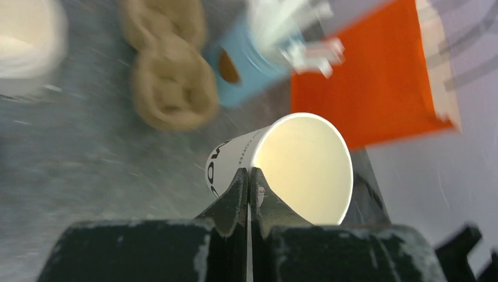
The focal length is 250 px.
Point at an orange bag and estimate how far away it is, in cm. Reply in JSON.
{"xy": [376, 99], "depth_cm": 40.7}
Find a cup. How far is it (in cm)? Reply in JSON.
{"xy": [296, 149], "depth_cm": 20.2}
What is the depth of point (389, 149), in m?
0.70
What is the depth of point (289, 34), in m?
0.37
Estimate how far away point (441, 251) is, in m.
0.32
